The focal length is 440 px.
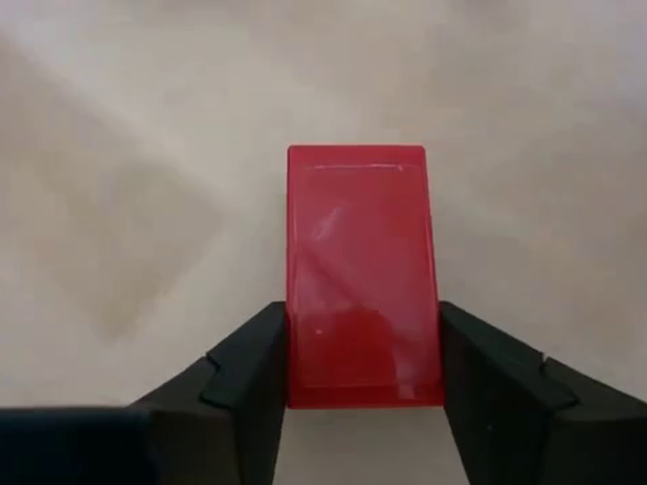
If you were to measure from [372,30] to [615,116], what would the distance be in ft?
0.254

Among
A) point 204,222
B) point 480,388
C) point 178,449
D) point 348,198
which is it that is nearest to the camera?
point 178,449

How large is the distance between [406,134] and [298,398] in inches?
3.22

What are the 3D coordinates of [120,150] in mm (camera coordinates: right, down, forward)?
(-63, -29, 134)

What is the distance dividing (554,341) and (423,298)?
0.043m

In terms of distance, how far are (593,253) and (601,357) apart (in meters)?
0.027

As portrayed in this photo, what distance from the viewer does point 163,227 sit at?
0.128 m

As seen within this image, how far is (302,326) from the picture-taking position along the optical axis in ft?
0.316

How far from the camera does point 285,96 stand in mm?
136

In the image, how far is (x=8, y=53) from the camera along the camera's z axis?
0.145 m

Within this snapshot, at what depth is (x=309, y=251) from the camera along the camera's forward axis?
102 millimetres

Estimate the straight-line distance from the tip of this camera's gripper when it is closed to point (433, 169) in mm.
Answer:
50

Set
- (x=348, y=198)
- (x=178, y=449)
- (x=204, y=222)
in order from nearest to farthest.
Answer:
(x=178, y=449) → (x=348, y=198) → (x=204, y=222)

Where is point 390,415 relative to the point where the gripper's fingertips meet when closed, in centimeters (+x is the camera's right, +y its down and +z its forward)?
(0.8, 2.6, 0.3)

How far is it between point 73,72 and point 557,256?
160mm

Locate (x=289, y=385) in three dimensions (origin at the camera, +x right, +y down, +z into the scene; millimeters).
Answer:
(-7, 30, 92)

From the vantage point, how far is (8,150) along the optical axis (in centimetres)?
13.6

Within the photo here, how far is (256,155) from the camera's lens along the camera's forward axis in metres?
0.132

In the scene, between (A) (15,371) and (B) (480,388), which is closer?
(B) (480,388)

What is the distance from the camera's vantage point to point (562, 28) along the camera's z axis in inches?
5.36

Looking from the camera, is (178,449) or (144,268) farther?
(144,268)

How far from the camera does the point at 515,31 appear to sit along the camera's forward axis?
0.450 feet

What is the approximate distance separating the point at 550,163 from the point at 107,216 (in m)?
0.131

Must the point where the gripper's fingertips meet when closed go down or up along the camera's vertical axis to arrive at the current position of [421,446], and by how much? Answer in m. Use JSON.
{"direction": "down", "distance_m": 0.033}

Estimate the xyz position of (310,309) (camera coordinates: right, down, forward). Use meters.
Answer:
(-0.003, 0.015, 0.098)

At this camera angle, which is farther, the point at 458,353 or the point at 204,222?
the point at 204,222

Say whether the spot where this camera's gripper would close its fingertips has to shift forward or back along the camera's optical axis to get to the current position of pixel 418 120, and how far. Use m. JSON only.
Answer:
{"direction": "forward", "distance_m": 0.022}
